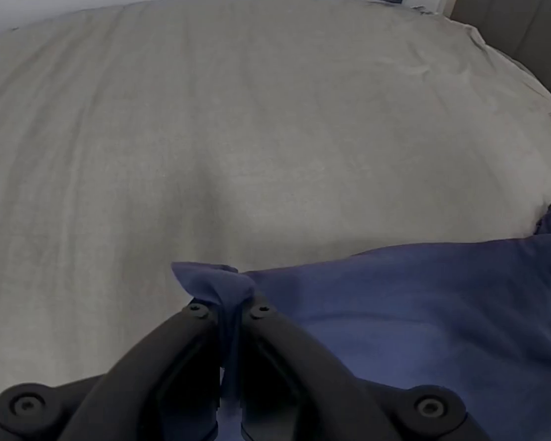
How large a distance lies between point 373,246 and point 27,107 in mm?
445

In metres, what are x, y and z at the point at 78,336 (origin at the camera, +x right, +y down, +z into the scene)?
(-0.139, 0.093, 0.163)

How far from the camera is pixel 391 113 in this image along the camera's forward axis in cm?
34.3

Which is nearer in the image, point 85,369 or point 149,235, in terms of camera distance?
point 85,369

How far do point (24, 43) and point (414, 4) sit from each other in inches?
47.78

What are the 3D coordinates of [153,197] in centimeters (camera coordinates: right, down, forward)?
(-10.6, -1.8, 22.8)

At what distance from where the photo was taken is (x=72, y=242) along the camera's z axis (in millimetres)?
193

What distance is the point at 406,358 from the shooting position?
0.183 metres

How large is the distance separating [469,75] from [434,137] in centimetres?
30.3

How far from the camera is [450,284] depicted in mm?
208

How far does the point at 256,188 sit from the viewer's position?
252 millimetres

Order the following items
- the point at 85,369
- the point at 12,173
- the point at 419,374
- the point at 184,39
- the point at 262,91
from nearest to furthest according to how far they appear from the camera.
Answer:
1. the point at 85,369
2. the point at 419,374
3. the point at 12,173
4. the point at 262,91
5. the point at 184,39

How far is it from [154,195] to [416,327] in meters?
0.241

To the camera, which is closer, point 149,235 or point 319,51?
point 149,235

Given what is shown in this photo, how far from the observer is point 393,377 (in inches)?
6.97

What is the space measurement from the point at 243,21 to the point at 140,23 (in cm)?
20.1

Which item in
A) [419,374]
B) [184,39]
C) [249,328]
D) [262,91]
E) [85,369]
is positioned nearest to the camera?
[249,328]

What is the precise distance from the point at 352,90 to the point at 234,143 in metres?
0.198

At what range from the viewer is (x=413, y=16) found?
24.94 inches

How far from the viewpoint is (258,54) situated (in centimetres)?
36.8

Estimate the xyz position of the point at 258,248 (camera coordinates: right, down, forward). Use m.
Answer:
(-0.013, 0.023, 0.225)

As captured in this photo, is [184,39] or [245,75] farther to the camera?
[184,39]

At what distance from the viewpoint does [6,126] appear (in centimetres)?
22.9
